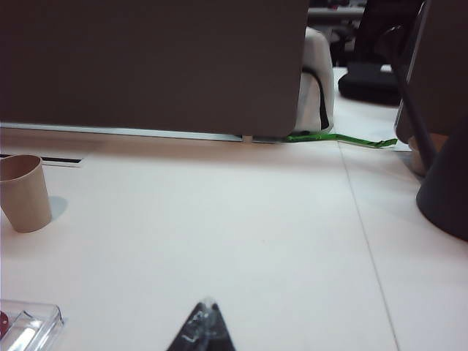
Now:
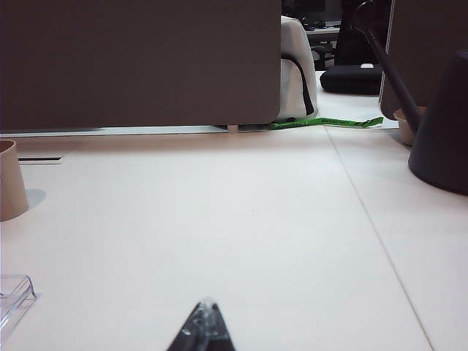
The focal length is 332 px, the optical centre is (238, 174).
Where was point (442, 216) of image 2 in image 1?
[442, 264]
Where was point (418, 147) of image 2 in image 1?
[428, 185]
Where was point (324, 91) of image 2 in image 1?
[341, 95]
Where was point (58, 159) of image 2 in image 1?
[78, 161]
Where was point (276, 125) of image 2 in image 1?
[290, 138]
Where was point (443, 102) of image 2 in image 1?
[457, 150]
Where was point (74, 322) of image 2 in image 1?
out of view
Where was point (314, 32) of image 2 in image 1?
[336, 11]
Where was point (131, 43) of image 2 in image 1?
[153, 51]
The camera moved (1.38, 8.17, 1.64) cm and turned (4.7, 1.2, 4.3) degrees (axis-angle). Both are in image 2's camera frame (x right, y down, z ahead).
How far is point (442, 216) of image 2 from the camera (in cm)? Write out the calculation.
In image 1: (442, 264)
Lens distortion: small
Without the rotation = (442, 264) rotated by (-4.7, -1.2, -4.3) degrees = (445, 277)
Shift in y = 277 - 216 = 61 px
Pixels from centre = 277 - 174 = 103 px
Depth = (focal length · move down - pixels from centre · move ahead) / shift = (332 · 8.17 - 103 · 1.64) / 61 = (2712.44 - 168.92) / 61 = 2543.52 / 61 = 41.7 cm
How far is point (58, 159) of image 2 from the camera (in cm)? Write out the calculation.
In image 1: (78, 161)
Lens distortion: small
Without the rotation = (78, 161) rotated by (-4.7, -1.2, -4.3) degrees = (70, 201)
Shift in y = 201 - 159 = 42 px
Pixels from centre = 201 - 174 = 27 px
Depth = (focal length · move down - pixels from centre · move ahead) / shift = (332 · 8.17 - 27 · 1.64) / 42 = (2712.44 - 44.28) / 42 = 2668.16 / 42 = 63.5 cm
